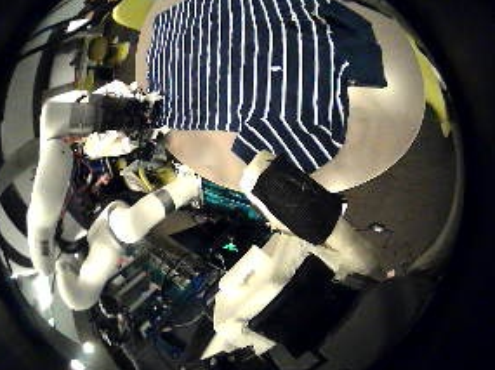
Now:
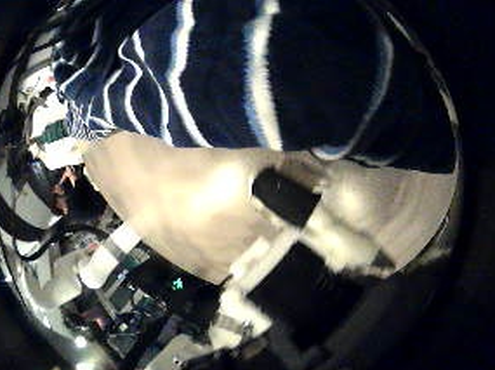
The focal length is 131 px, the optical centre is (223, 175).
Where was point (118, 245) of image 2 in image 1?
[170, 195]
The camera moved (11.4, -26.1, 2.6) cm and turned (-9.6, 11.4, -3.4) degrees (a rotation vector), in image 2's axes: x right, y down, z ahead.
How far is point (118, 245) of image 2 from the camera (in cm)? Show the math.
Same point in image 1: (170, 195)
Lens distortion: too large to triangulate
Depth ≈ 34.5 cm
